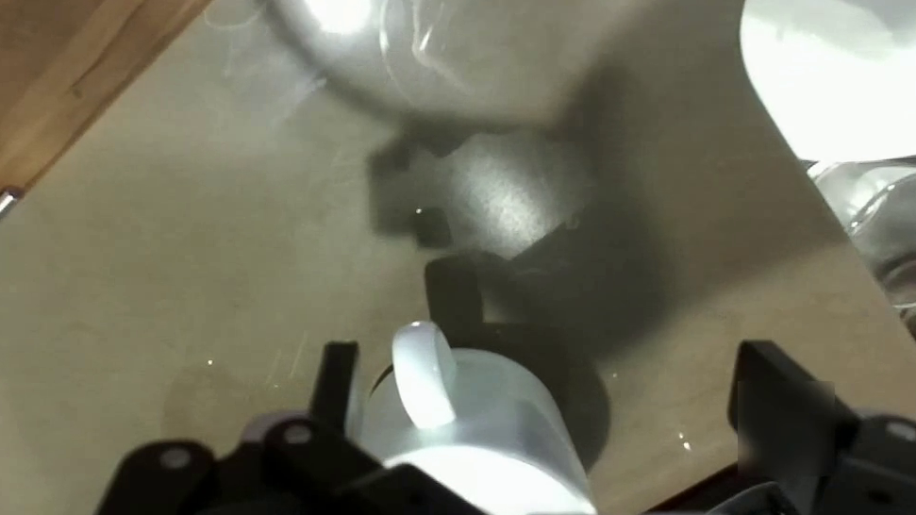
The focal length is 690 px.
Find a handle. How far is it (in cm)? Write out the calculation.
Position in the image: (423, 359)
Opposite edges: (412, 323), (440, 425)
Size in pixels = sqrt((440 - 412)^2 + (425 - 323)^2) = 106 px
True size: about 3.0 cm
Depth = focal length * true size / size in pixels = 690 * 3.0 / 106 = 19.5 cm
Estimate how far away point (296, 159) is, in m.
0.233
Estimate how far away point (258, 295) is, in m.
0.258
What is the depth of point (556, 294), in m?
0.251
